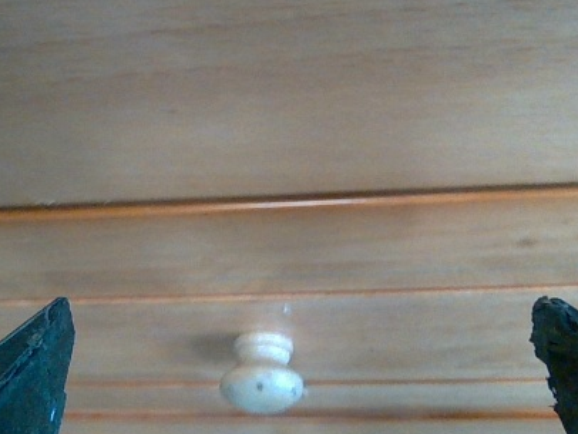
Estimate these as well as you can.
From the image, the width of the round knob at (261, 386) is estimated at 2.0 centimetres.
